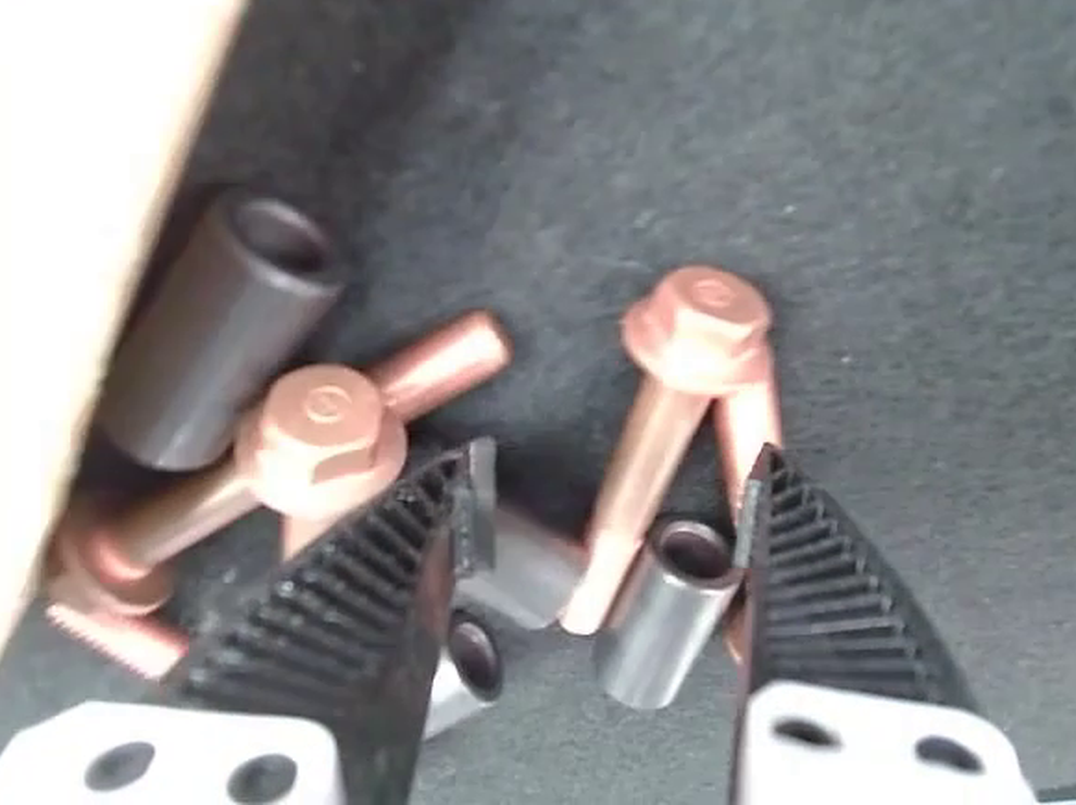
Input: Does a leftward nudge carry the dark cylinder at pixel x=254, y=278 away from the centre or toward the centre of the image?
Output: away from the centre
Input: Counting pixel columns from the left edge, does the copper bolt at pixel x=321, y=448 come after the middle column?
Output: no
